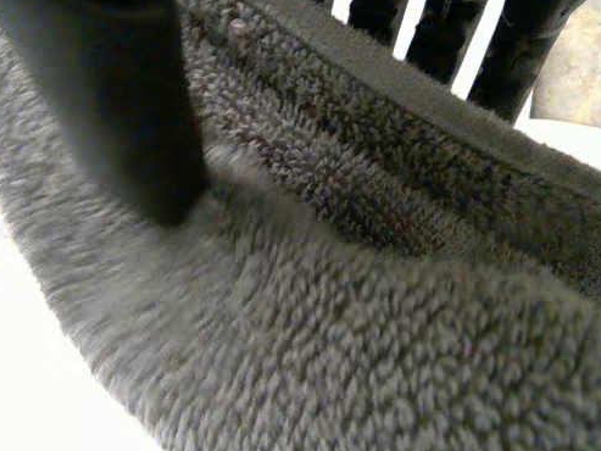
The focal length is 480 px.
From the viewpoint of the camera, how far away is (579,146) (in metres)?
0.538

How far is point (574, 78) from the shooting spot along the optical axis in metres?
0.669

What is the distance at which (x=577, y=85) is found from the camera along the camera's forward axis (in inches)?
26.26

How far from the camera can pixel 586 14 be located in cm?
63.5

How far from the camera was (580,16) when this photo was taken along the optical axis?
64.3cm
